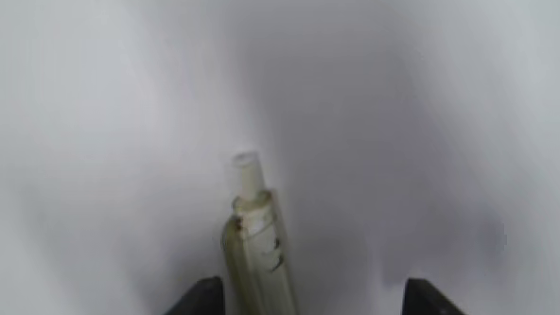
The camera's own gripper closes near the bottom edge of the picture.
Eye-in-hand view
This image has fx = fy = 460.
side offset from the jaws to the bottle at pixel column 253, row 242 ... 1.6 cm to the left
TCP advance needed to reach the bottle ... 1.1 cm
